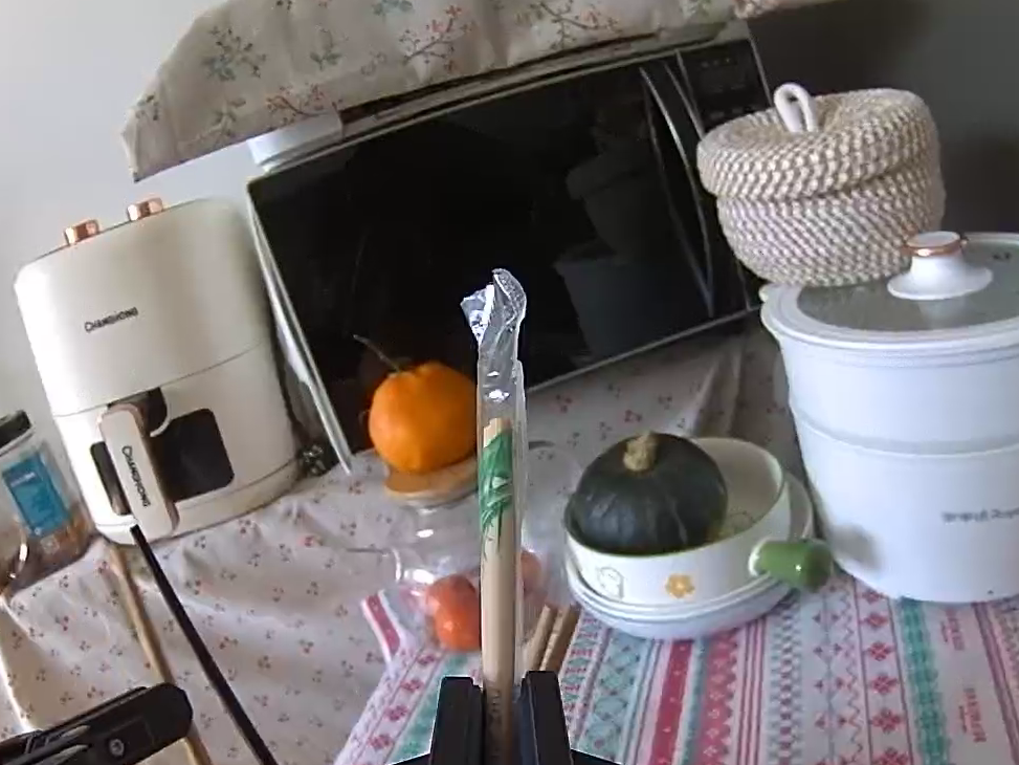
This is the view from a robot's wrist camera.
The squash located at (x=655, y=493) has a width of 0.101 m.
Looking at the microwave and the squash located at (x=655, y=493), what sits nearer the lens is the squash.
